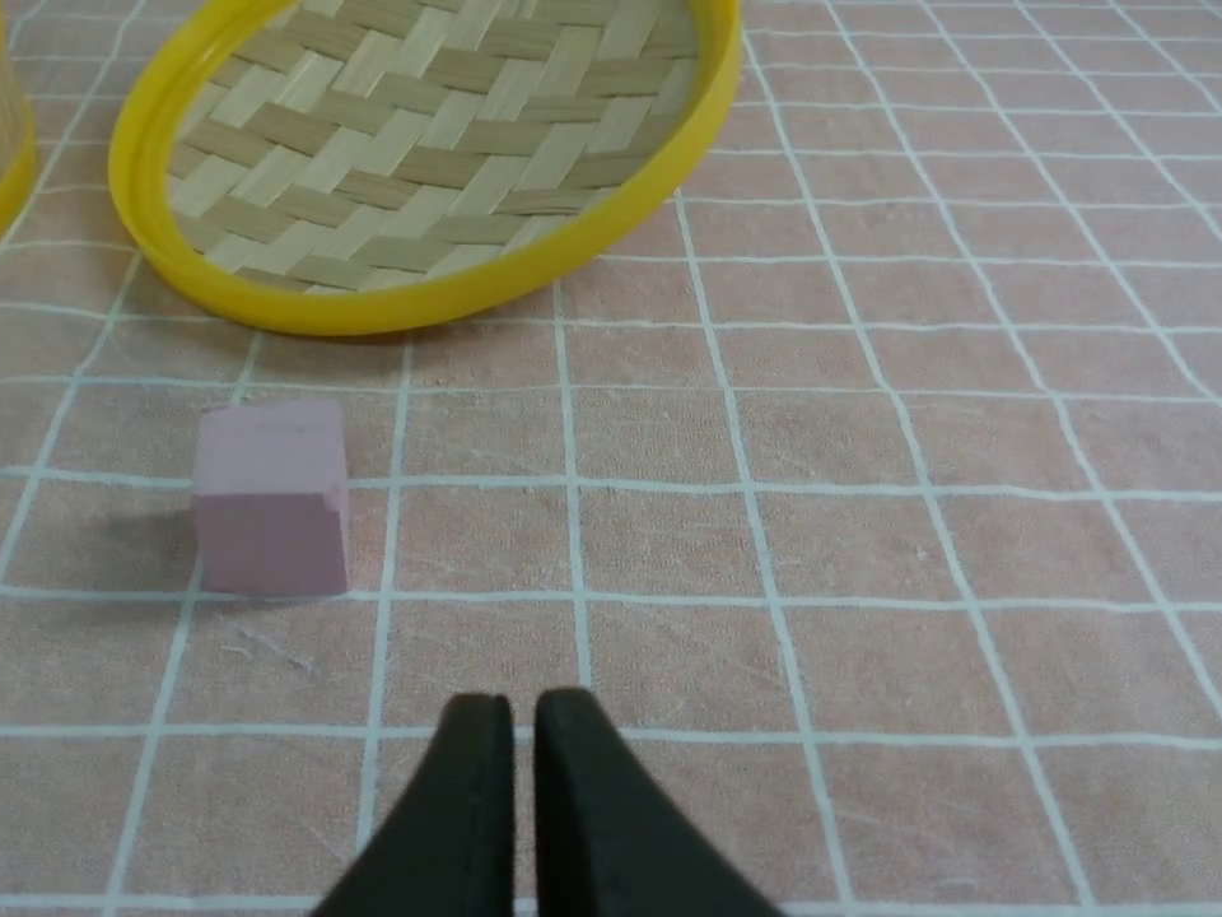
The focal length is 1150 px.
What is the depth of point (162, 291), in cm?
39.3
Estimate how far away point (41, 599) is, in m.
0.29
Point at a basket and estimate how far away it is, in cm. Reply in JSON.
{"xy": [388, 154], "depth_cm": 42.8}
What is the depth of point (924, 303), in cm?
38.8
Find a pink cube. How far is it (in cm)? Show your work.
Pixel: (270, 466)
Opposite edges: (268, 402), (272, 596)
Size in pixels = √((272 − 268)² + (596 − 402)²) = 194 px
True size ≈ 4.8 cm
Depth = focal length × true size ÷ size in pixels = 1150 × 4.8 ÷ 194 = 28.5 cm
